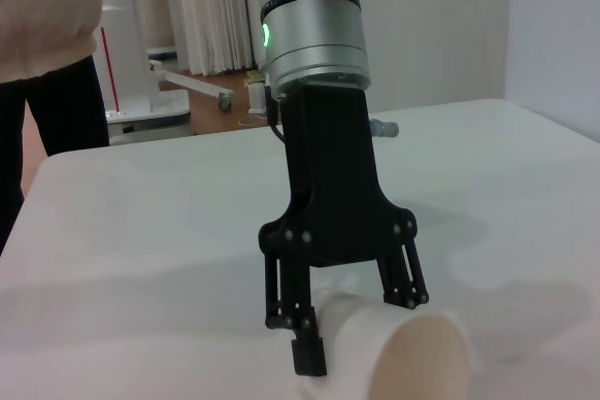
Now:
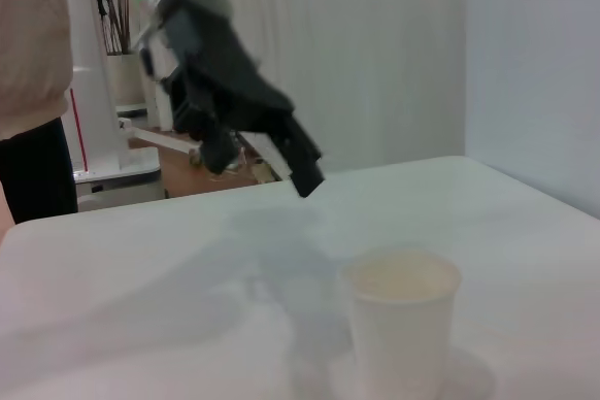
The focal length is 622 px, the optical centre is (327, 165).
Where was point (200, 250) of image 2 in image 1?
[232, 186]
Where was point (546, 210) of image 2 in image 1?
[588, 156]
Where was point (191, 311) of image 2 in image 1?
[224, 244]
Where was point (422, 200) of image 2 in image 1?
[458, 143]
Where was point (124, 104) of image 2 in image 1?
[154, 46]
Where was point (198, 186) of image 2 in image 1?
[227, 130]
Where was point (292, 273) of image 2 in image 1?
hidden
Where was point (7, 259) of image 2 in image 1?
[43, 189]
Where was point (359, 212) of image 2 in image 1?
[392, 154]
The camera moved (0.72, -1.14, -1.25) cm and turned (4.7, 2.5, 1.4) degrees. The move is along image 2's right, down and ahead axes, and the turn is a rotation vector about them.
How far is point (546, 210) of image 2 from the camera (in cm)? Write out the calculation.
Match in image 1: (588, 156)
Lens distortion: small
Corrected for the turn = (588, 156) rotated by (-4.7, -2.5, -1.4) degrees = (557, 201)
Parallax in x = 557 − 546 = 11 px
Pixels from centre = 557 − 327 = 230 px
Depth = (focal length × move right − pixels from centre × move ahead) / parallax = (622 × 0.72 − 230 × (-1.25)) / 11 = (447.84 − (-287.5)) / 11 = 735.34 / 11 = 66.8 cm
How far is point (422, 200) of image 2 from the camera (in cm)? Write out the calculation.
Match in image 1: (458, 143)
Lens distortion: small
Corrected for the turn = (458, 143) rotated by (-4.7, -2.5, -1.4) degrees = (430, 191)
Parallax in y = 191 − 200 = -9 px, too small to triangulate
Depth ≈ 72.4 cm
